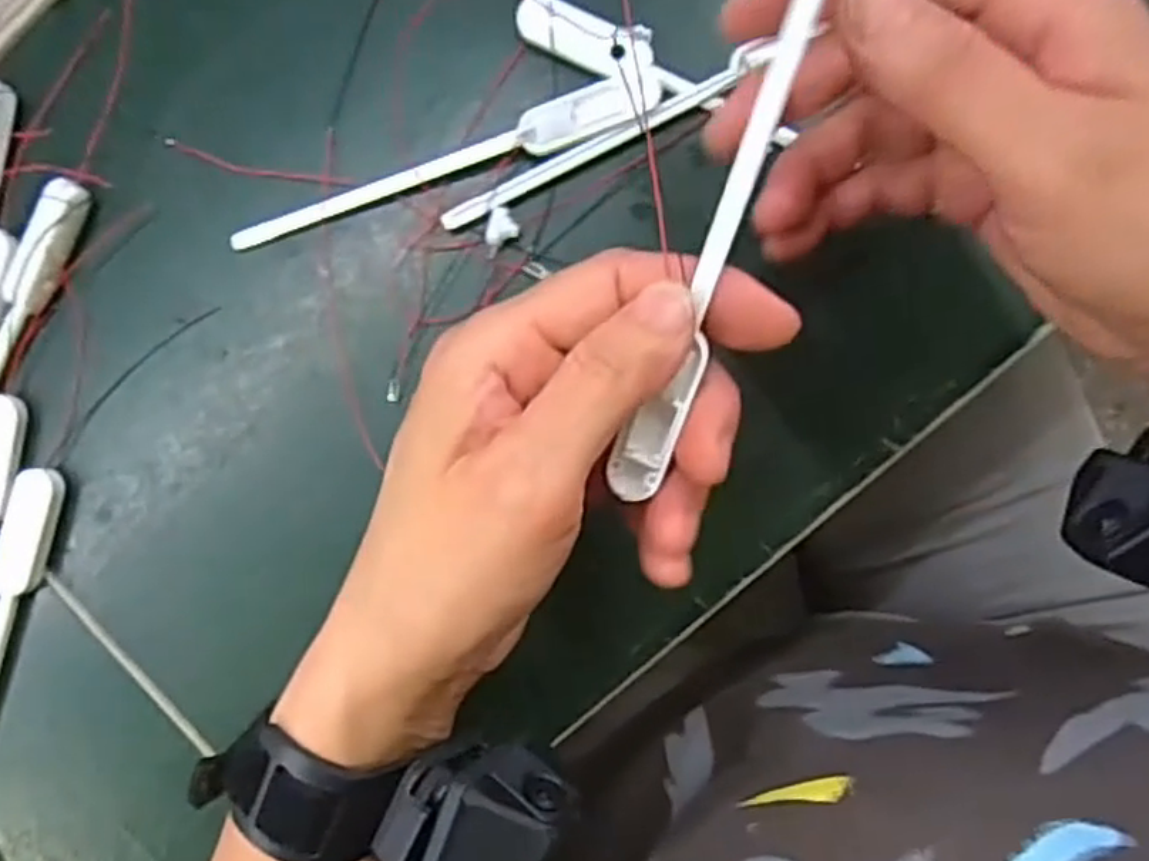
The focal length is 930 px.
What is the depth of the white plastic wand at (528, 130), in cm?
30.1
